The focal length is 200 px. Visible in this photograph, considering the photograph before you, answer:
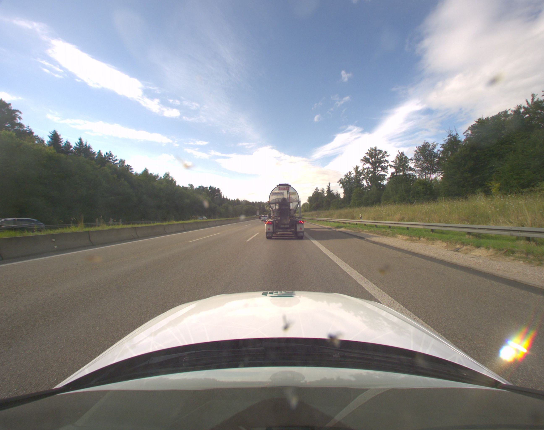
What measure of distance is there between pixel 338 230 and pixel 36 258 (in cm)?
1877

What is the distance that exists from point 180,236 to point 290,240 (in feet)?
29.5

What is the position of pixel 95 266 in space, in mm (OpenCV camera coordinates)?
(-5604, 1607, 6324)

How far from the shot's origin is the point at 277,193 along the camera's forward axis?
43.8 ft

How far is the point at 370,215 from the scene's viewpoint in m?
23.8

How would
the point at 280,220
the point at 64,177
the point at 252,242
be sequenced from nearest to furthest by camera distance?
the point at 252,242, the point at 280,220, the point at 64,177

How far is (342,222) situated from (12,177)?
3817 centimetres

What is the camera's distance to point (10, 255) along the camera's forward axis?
7.77 m

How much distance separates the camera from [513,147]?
111 ft

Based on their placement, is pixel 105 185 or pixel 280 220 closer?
pixel 280 220

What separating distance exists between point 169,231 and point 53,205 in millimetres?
25142

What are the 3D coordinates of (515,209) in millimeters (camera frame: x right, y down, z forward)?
(12387, -223, 10515)

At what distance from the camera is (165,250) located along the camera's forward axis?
359 inches

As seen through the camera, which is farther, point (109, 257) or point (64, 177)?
point (64, 177)

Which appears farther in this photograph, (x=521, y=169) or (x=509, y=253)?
(x=521, y=169)

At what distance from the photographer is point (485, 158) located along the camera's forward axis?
124 ft

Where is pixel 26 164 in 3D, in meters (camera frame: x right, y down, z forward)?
(-30.27, -5.94, 24.68)

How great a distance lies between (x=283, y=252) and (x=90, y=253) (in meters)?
8.07

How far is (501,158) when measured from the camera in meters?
37.0

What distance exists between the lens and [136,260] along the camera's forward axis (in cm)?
720

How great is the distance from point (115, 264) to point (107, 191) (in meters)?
40.5

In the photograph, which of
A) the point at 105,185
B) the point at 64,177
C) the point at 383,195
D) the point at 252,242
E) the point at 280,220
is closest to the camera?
the point at 252,242

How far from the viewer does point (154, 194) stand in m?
51.8
